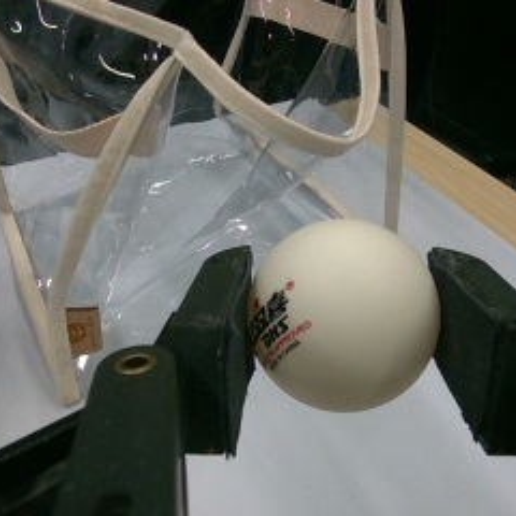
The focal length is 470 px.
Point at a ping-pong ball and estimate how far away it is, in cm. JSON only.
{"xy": [342, 312], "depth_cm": 8.3}
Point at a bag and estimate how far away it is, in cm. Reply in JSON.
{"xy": [177, 183], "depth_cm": 43.1}
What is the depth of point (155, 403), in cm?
6.0
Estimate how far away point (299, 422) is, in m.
0.269
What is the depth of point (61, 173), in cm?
43.1
